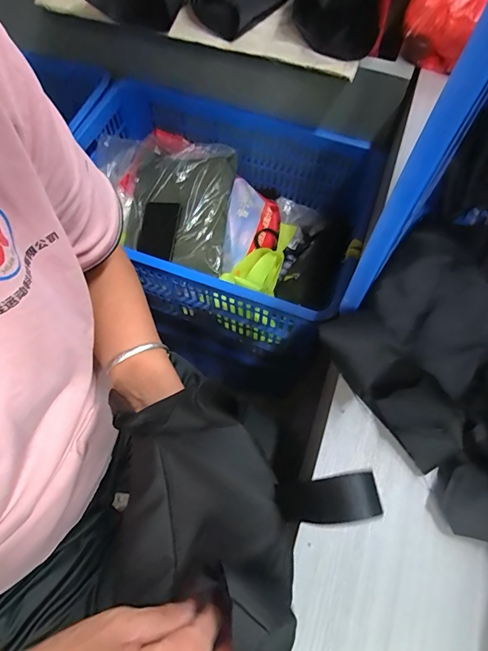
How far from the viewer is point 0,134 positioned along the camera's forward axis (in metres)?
0.208

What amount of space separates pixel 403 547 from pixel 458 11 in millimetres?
732

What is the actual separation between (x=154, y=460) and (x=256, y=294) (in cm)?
36.5

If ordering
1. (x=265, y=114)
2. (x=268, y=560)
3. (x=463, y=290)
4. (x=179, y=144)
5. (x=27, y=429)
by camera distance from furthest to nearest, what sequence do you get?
(x=179, y=144)
(x=265, y=114)
(x=463, y=290)
(x=27, y=429)
(x=268, y=560)

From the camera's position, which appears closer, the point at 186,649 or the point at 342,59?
the point at 186,649

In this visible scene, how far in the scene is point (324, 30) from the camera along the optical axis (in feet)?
2.074

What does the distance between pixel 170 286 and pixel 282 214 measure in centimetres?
36.1

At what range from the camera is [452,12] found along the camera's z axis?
1.922ft

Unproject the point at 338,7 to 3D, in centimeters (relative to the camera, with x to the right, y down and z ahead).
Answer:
(14.8, -49.5, 60.7)

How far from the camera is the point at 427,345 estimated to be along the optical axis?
0.385 metres

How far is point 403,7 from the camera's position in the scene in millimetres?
737

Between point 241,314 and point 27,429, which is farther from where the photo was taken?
point 241,314

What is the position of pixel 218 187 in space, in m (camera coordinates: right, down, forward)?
(-0.055, -0.294, 0.830)

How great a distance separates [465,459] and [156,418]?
0.296m

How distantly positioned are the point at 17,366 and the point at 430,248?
41.9 centimetres

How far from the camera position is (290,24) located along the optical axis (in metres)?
0.660

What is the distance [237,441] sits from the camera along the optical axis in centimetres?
30.3

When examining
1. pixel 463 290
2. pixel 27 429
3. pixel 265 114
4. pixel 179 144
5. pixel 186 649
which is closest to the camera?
pixel 186 649

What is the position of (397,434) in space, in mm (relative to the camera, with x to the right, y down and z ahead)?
(151, 107, 382)

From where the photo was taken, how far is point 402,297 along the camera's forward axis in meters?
0.404

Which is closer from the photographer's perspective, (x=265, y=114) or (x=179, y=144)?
(x=265, y=114)

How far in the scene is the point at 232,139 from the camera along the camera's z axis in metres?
0.860

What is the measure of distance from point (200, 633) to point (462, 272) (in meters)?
0.399
